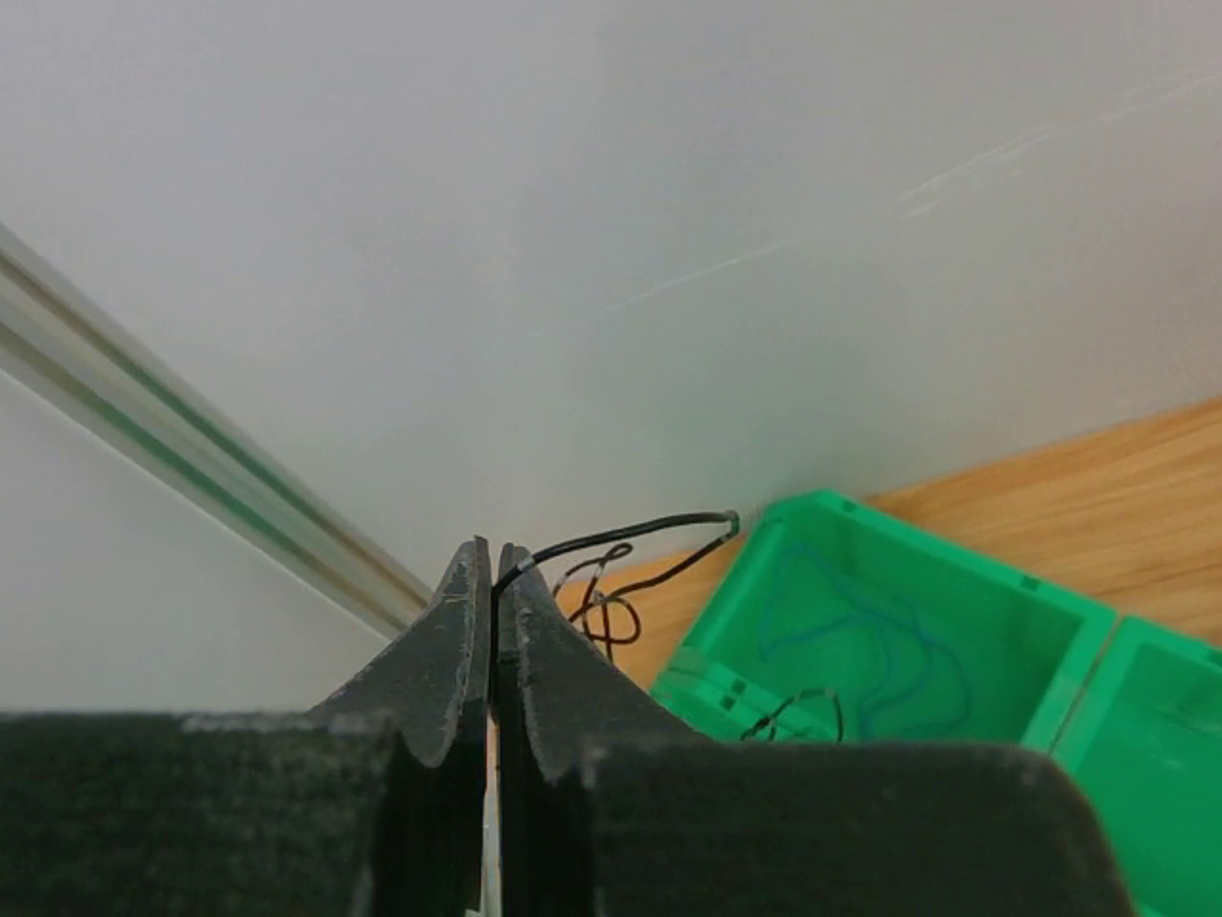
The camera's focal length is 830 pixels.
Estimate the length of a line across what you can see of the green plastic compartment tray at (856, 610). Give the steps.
True size ≈ 17.5 cm
Opposite edges: (718, 591), (1056, 733)
Size in pixels = √((1056 - 718)² + (733 - 591)²) = 367 px
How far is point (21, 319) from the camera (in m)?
0.303
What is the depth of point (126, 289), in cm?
32.4
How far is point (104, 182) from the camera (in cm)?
28.5
